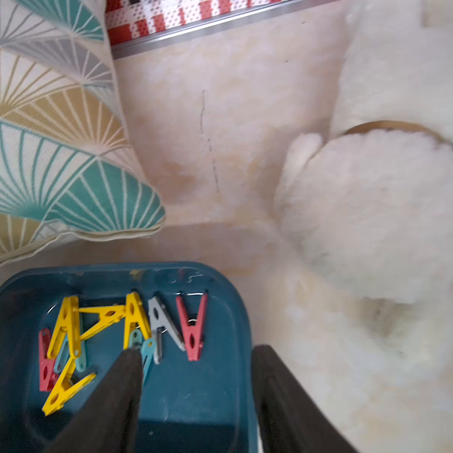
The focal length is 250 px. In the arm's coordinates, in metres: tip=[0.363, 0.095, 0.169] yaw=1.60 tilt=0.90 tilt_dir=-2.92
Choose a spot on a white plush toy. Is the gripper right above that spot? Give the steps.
White plush toy: pixel (446, 79)
Going straight down, the gripper lands at: (233, 352)
Offset right in the picture ~ 0.157 m
Offset up in the picture ~ 0.154 m
Picture right, in the arm's axes = (cos(yaw), sin(yaw)) = (cos(1.60), sin(1.60)) = (-0.029, 1.000)
Picture up, in the arm's axes = (-sin(yaw), cos(yaw)) = (-1.000, -0.029)
Move = offset right * picture right + offset up * picture up = 0.157 * (-0.029, 1.000) + 0.154 * (-1.000, -0.029) = (-0.159, 0.153) m
Target = tip + move = (0.363, 0.095) + (-0.159, 0.153) = (0.204, 0.248) m
Length of the move = sqrt((-0.159)**2 + 0.153**2) = 0.221 m
Lined up (within 0.02 m)? 0.221 >= 0.02, so no
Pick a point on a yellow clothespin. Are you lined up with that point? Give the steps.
Yellow clothespin: pixel (136, 319)
Going straight down, the gripper lands at: (233, 352)
Offset right in the picture ~ -0.093 m
Offset up in the picture ~ 0.026 m
Picture right, in the arm's axes = (cos(yaw), sin(yaw)) = (cos(1.60), sin(1.60)) = (-0.029, 1.000)
Picture up, in the arm's axes = (-sin(yaw), cos(yaw)) = (-1.000, -0.029)
Move = offset right * picture right + offset up * picture up = -0.093 * (-0.029, 1.000) + 0.026 * (-1.000, -0.029) = (-0.023, -0.094) m
Target = tip + move = (0.363, 0.095) + (-0.023, -0.094) = (0.340, 0.001) m
Length of the move = sqrt((-0.023)**2 + (-0.094)**2) = 0.097 m
Lined up (within 0.02 m)? 0.097 >= 0.02, so no
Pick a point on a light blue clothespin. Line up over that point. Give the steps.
Light blue clothespin: pixel (149, 345)
Going straight down, the gripper lands at: (233, 352)
Offset right in the picture ~ -0.077 m
Offset up in the picture ~ 0.004 m
Picture right, in the arm's axes = (cos(yaw), sin(yaw)) = (cos(1.60), sin(1.60)) = (-0.029, 1.000)
Picture up, in the arm's axes = (-sin(yaw), cos(yaw)) = (-1.000, -0.029)
Move = offset right * picture right + offset up * picture up = -0.077 * (-0.029, 1.000) + 0.004 * (-1.000, -0.029) = (-0.002, -0.077) m
Target = tip + move = (0.363, 0.095) + (-0.002, -0.077) = (0.361, 0.018) m
Length of the move = sqrt((-0.002)**2 + (-0.077)**2) = 0.077 m
Lined up before moving (within 0.02 m)? 0.077 >= 0.02, so no
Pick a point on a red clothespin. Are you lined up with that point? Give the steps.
Red clothespin: pixel (48, 376)
Going straight down, the gripper lands at: (233, 352)
Offset right in the picture ~ -0.189 m
Offset up in the picture ~ -0.024 m
Picture right, in the arm's axes = (cos(yaw), sin(yaw)) = (cos(1.60), sin(1.60)) = (-0.029, 1.000)
Picture up, in the arm's axes = (-sin(yaw), cos(yaw)) = (-1.000, -0.029)
Move = offset right * picture right + offset up * picture up = -0.189 * (-0.029, 1.000) + (-0.024) * (-1.000, -0.029) = (0.029, -0.188) m
Target = tip + move = (0.363, 0.095) + (0.029, -0.188) = (0.392, -0.093) m
Length of the move = sqrt(0.029**2 + (-0.188)**2) = 0.190 m
Lined up (within 0.02 m)? 0.190 >= 0.02, so no
